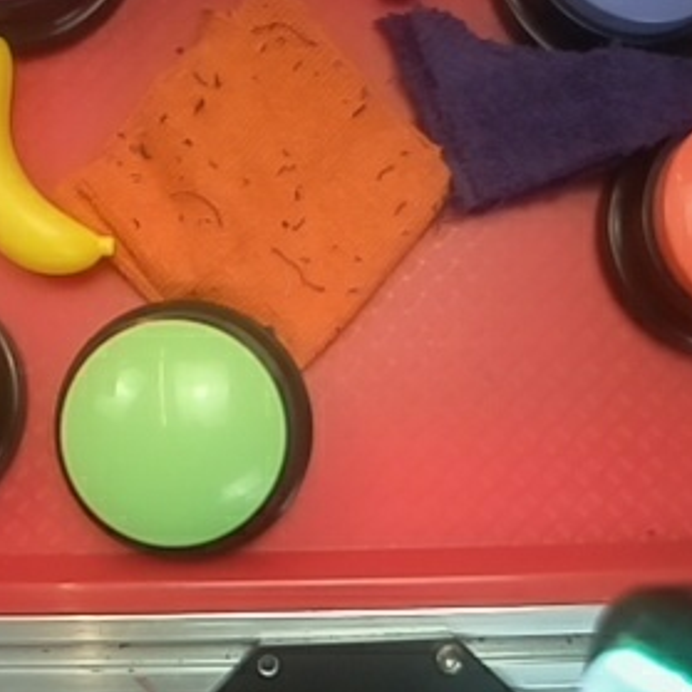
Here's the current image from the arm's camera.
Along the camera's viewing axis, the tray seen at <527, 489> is 28.9 centimeters out.
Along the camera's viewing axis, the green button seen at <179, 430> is 25.1 centimeters out.
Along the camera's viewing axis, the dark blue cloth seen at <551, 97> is 27.2 centimeters out.
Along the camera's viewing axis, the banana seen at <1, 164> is 26.9 centimeters out.
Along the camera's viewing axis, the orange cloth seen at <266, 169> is 27.6 centimeters out.
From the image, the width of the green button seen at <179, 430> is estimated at 8.0 centimeters.
